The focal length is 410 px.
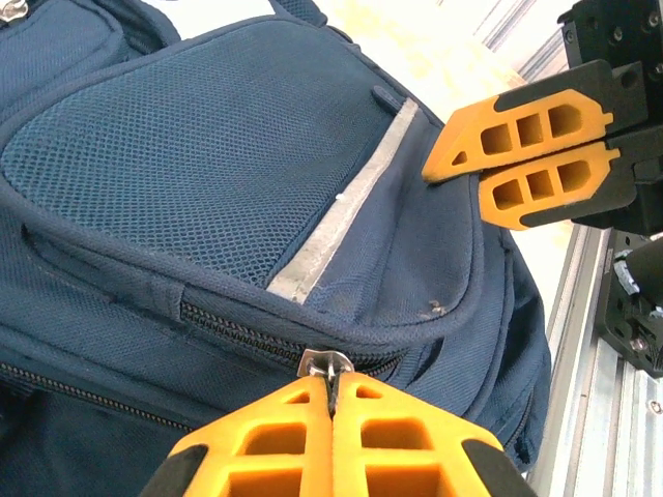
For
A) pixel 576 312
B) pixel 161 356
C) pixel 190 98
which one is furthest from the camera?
pixel 576 312

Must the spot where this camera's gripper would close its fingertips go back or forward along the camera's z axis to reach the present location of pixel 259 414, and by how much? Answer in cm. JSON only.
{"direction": "back", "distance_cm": 2.1}

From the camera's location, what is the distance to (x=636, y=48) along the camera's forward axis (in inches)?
5.58

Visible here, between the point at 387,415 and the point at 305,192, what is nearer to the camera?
the point at 387,415

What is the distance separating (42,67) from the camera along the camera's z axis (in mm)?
145

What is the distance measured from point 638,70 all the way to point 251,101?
13.9cm

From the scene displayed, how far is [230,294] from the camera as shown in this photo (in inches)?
3.58

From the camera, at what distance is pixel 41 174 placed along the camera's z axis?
0.327ft

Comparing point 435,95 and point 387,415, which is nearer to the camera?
point 387,415

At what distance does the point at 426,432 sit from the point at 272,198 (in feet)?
0.269

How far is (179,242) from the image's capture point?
9.9cm

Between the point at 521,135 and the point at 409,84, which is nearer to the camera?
the point at 521,135

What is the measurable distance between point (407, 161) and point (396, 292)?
85 millimetres

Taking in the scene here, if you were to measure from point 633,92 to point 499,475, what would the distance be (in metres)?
0.147

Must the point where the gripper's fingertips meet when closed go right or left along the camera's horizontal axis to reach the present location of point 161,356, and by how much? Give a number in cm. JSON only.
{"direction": "left", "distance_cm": 4.4}

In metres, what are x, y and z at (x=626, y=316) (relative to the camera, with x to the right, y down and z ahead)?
(0.274, 0.065, 0.366)

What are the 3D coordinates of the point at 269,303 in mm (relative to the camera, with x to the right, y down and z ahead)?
(-13, 13, 91)

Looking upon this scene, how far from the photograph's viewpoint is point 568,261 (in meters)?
0.391

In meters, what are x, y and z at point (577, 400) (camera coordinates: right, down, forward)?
(0.190, 0.117, 0.303)

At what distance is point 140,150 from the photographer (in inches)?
4.54

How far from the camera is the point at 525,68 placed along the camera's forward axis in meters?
0.607

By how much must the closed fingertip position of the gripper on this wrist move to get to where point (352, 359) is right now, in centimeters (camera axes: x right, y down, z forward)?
(0.5, -0.6, 0.6)

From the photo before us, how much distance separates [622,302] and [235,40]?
15.71 inches

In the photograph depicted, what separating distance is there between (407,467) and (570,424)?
0.297 metres

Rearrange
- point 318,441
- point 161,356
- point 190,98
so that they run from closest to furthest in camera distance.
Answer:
point 318,441 → point 161,356 → point 190,98

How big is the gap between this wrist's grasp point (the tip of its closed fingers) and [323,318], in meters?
0.017

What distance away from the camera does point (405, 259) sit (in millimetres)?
132
